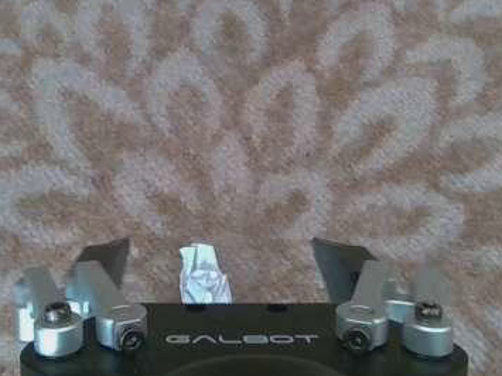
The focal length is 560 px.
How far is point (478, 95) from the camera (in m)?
0.282
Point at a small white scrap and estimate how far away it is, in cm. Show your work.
Position in the image: (205, 273)
Edges: (179, 274), (223, 273)
Size in pixels = sqrt((223 - 179)**2 + (274 - 273)**2) = 44 px
Actual size ~ 1.9 cm
Depth = focal length * actual size / size in pixels = 560 * 1.9 / 44 = 24.2 cm
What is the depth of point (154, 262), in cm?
23.5
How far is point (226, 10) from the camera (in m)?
0.300
